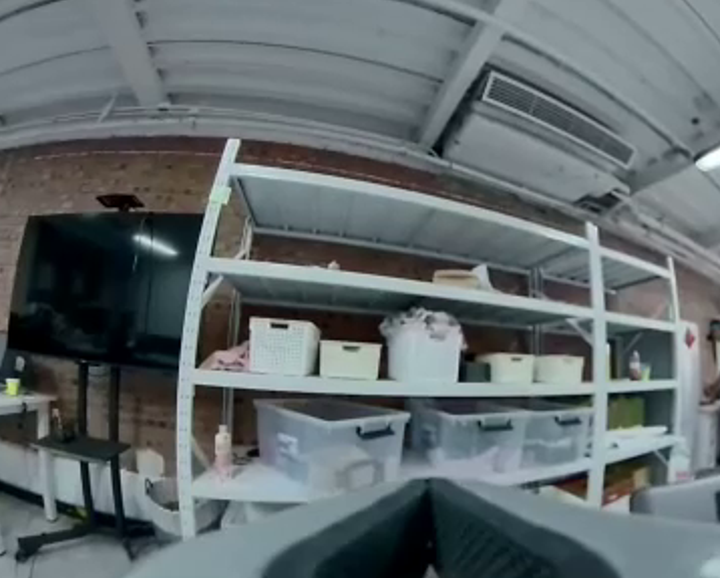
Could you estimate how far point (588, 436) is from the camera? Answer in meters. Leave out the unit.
1.19

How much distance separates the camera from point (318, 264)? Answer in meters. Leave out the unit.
1.81

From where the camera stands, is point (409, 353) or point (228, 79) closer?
point (409, 353)

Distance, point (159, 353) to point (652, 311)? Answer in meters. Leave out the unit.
3.89

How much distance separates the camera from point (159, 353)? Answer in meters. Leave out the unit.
1.19

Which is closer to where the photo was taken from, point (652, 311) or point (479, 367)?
point (479, 367)

